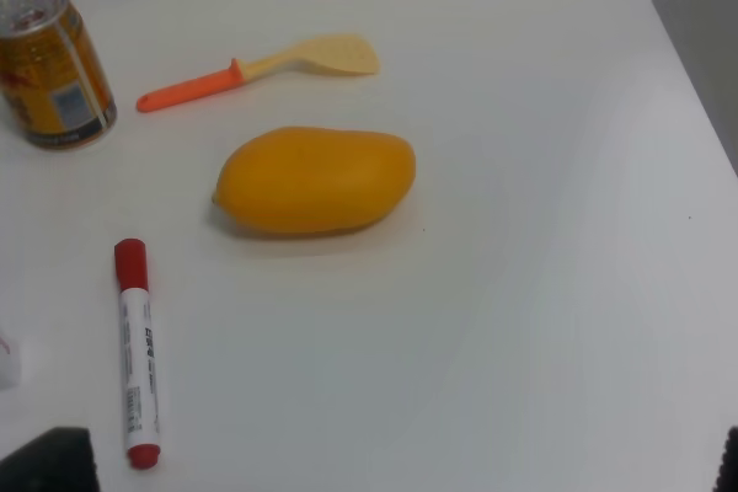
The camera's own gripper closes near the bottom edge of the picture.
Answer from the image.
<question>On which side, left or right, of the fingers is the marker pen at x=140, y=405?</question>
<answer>left</answer>
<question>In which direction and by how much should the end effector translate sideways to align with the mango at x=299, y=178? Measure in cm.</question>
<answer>left by 4.9 cm</answer>
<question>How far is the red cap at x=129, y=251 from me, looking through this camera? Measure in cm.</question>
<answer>45.1 cm</answer>
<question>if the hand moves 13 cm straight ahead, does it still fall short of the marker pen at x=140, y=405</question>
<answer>yes</answer>
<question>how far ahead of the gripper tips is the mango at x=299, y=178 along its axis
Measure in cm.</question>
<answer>33.4 cm</answer>
